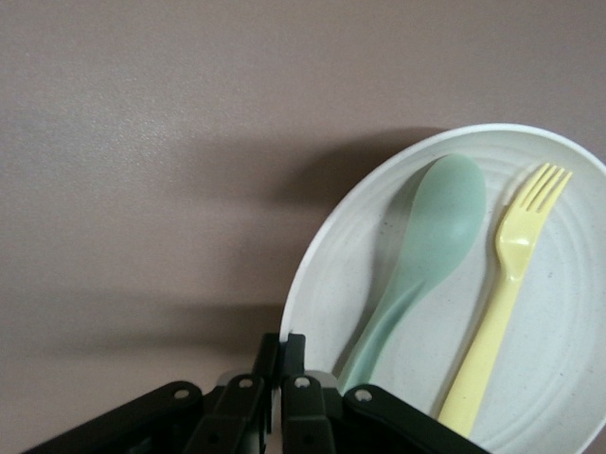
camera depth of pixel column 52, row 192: 16.6 cm
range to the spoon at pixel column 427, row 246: 16.9 cm
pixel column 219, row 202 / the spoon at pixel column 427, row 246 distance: 10.0 cm
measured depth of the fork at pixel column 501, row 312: 18.3 cm
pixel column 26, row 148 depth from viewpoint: 16.1 cm
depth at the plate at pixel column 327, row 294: 16.9 cm
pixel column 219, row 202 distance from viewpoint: 17.7 cm
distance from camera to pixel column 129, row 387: 18.8 cm
